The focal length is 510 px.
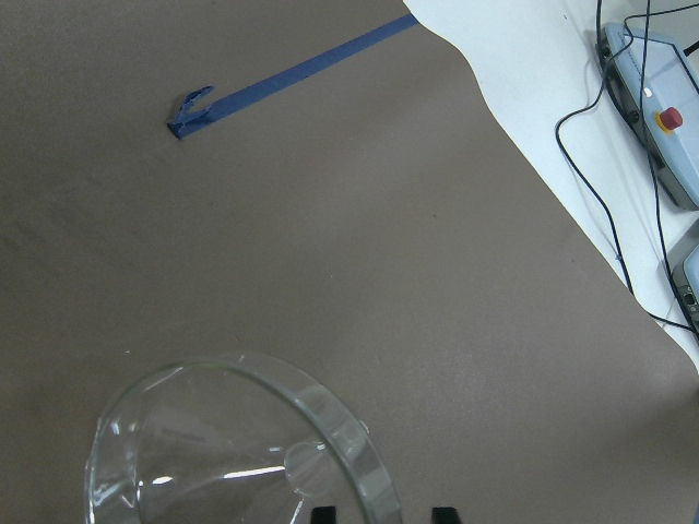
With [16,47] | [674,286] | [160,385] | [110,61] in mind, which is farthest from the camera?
[674,286]

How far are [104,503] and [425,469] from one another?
0.482ft

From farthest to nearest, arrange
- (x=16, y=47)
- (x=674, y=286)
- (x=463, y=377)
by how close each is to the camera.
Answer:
1. (x=674, y=286)
2. (x=463, y=377)
3. (x=16, y=47)

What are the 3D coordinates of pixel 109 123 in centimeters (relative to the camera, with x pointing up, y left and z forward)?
(6.6, 11.3, 23.9)

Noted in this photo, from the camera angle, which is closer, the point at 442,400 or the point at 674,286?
the point at 442,400

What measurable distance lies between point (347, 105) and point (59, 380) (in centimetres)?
21.9

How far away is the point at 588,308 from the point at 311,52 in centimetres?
25.6

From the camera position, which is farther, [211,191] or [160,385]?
[211,191]

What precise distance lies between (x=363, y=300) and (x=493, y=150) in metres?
0.169

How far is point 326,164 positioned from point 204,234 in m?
0.086

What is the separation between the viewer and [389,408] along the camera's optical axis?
0.847 ft

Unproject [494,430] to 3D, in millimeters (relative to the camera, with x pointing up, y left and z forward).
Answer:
(-93, -81, 286)

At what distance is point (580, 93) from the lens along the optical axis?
65.5cm

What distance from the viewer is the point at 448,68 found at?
1.218ft

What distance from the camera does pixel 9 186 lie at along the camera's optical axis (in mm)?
208

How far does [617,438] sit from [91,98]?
36.6 centimetres

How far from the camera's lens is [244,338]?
234 mm

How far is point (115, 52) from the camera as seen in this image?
0.253 m

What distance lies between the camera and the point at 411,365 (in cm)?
27.4

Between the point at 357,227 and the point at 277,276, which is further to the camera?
the point at 357,227

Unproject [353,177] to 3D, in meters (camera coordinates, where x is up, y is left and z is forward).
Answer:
(0.052, -0.002, 0.299)

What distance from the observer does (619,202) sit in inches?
24.15

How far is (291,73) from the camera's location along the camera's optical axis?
0.303m
